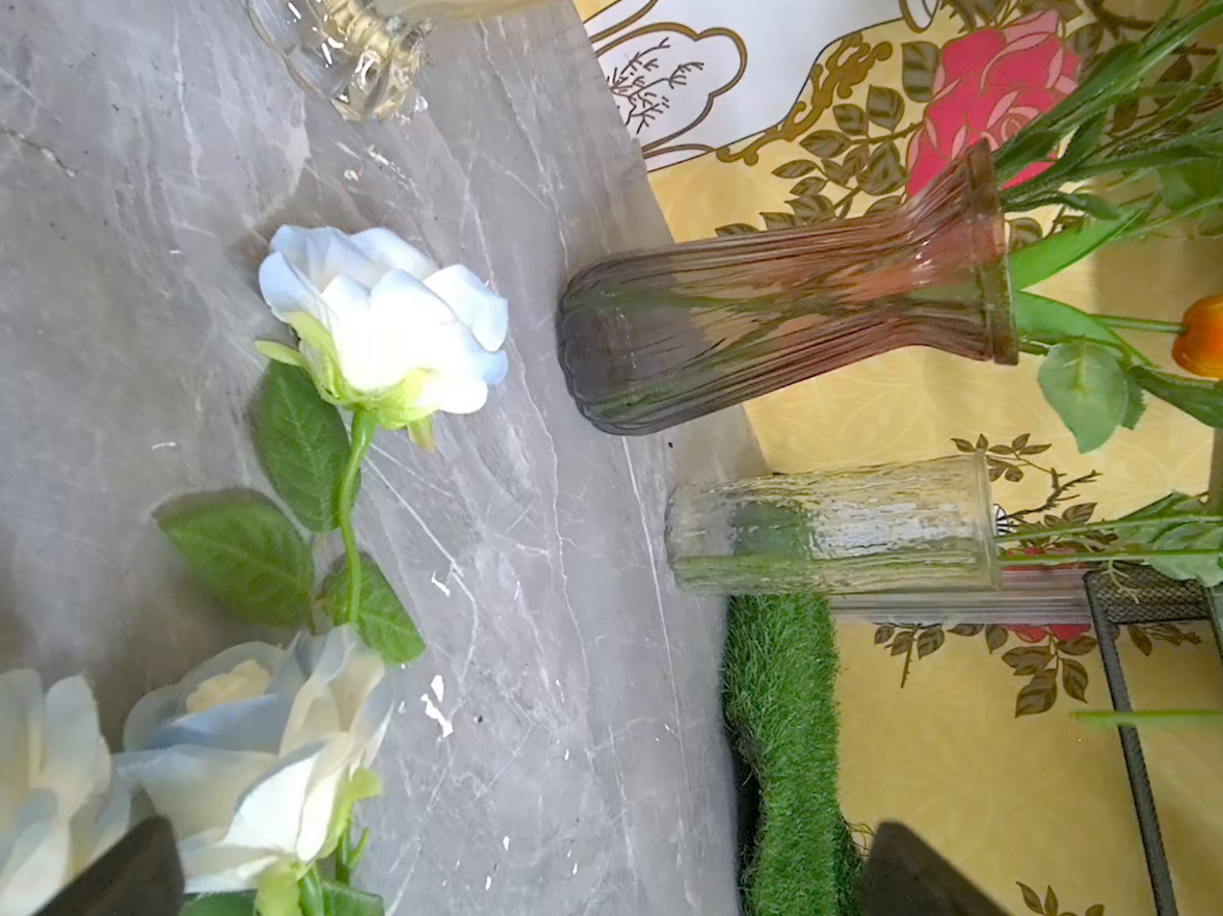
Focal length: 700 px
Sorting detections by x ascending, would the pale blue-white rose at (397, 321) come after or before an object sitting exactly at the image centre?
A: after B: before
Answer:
B
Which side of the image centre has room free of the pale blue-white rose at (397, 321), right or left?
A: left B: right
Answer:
B
